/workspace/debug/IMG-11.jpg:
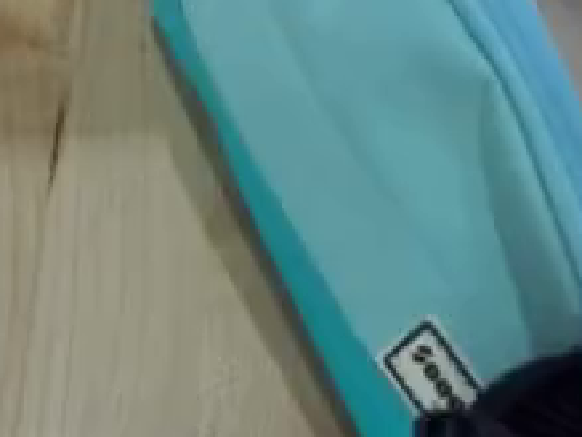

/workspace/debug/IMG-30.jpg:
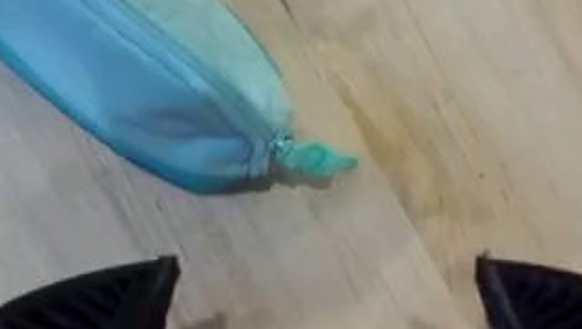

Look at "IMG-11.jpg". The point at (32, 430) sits 25.4 centimeters from the camera.
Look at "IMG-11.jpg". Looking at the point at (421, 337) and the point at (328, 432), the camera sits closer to the point at (421, 337).
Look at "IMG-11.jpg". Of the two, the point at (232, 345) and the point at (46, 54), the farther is the point at (46, 54).
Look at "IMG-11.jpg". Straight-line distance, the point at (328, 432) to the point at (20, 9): 16.5 centimeters.
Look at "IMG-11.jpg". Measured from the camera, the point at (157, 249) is 28.1 centimeters away.
